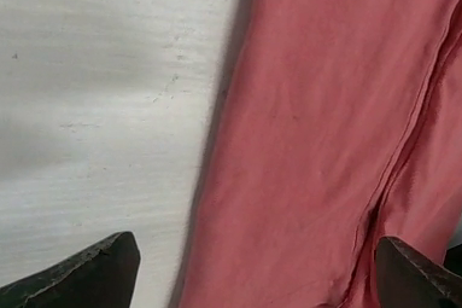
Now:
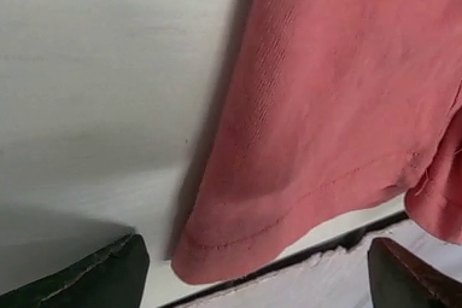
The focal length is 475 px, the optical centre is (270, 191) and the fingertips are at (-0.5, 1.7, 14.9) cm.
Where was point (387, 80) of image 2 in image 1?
[296, 238]
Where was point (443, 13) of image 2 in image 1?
[322, 200]
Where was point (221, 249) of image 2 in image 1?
out of view
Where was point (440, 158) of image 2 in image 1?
[355, 284]
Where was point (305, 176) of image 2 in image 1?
[247, 299]
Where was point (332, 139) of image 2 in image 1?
[263, 276]
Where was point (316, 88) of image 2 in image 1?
[244, 249]
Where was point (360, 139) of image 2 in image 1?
[287, 274]
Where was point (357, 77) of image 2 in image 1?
[272, 240]
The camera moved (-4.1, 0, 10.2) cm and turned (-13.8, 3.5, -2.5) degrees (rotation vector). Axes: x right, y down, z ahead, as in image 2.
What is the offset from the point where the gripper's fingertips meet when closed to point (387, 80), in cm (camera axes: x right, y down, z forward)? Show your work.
Match in image 1: (296, 238)
Lens distortion: small
Without the rotation = (296, 238) rotated by (13.8, -3.5, 2.5) degrees = (267, 123)
Shift in x = 267 - 387 = -120 px
Pixels from centre = 267 - 270 = -3 px
Depth = (focal length * move right - pixels from centre * move ahead) / shift = (475 * (-4.1) - (-3) * 10.2) / (-120) = (-1947.5 - (-30.6)) / (-120) = -1916.9 / (-120) = 16.0 cm
Right of the camera = (x - centre x) * depth / focal length = (387 - 270) * 16.0 / 475 = 3.9 cm
Down from the camera = (y - centre y) * depth / focal length = (80 - 191) * 16.0 / 475 = -3.7 cm
Offset = (right, down, depth) - fingertips = (3.9, -3.7, 16.0) - (-0.5, 1.7, 14.9) = (4.4, -5.4, 1.1) cm
Between the fingers? no
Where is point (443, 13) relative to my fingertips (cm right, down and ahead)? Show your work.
Match in image 1: (322, 200)
Lens distortion: small
Without the rotation = (322, 200) rotated by (13.8, -3.5, 2.5) degrees = (296, 86)
Shift in x = 296 - 443 = -147 px
Pixels from centre = 296 - 270 = 26 px
Depth = (focal length * move right - pixels from centre * move ahead) / shift = (475 * (-4.1) - 26 * 10.2) / (-147) = (-1947.5 - 265.2) / (-147) = -2212.7 / (-147) = 15.1 cm
Right of the camera = (x - centre x) * depth / focal length = (443 - 270) * 15.1 / 475 = 5.5 cm
Down from the camera = (y - centre y) * depth / focal length = (13 - 191) * 15.1 / 475 = -5.7 cm
Offset = (right, down, depth) - fingertips = (5.5, -5.7, 15.1) - (-0.5, 1.7, 14.9) = (6.0, -7.4, 0.2) cm
Between the fingers? no
